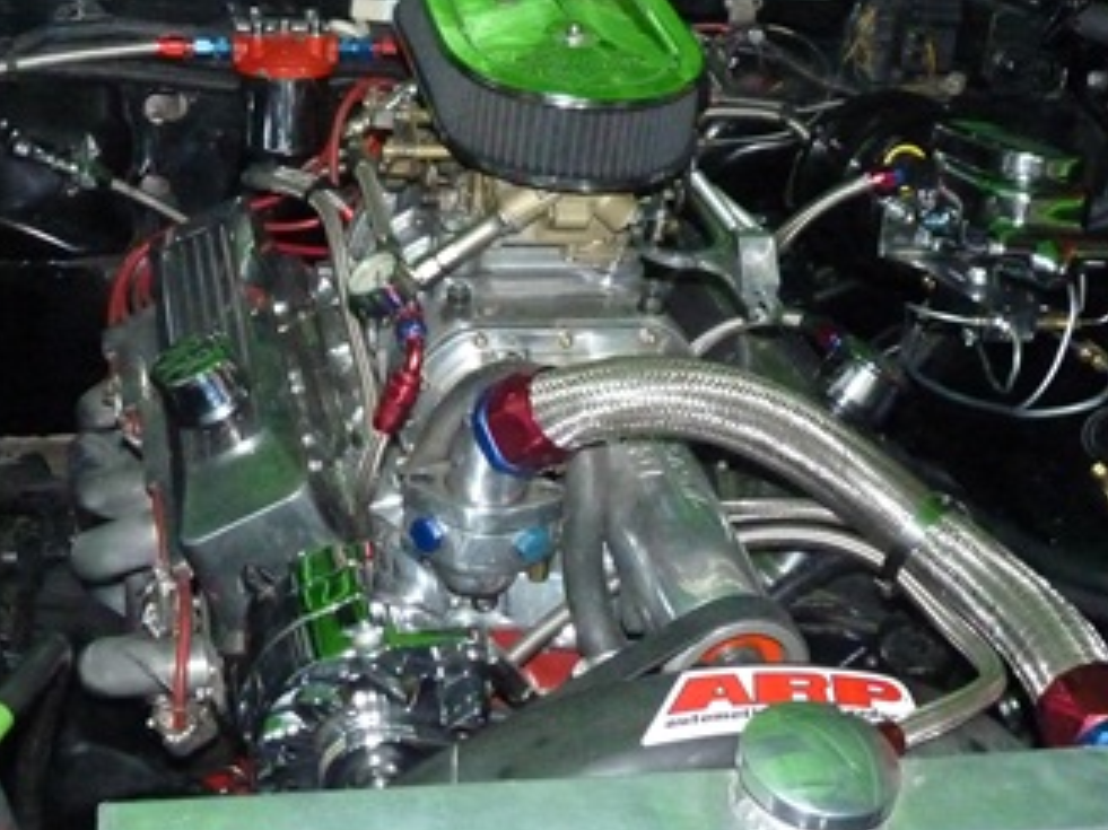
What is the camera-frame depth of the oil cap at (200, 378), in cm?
113.7
